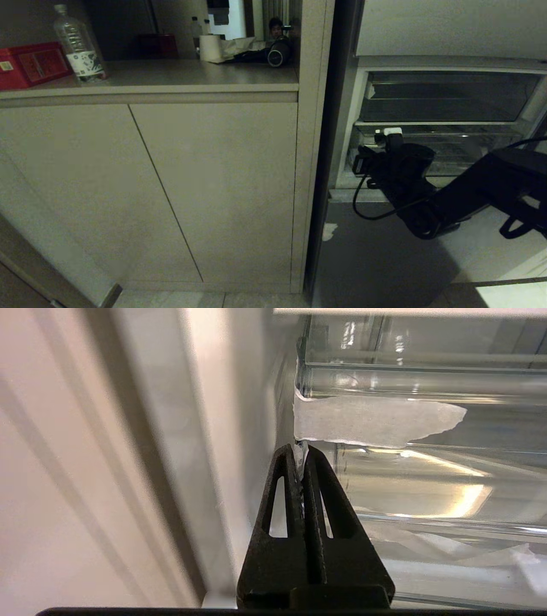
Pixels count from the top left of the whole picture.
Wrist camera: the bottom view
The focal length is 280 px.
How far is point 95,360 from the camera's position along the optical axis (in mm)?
171
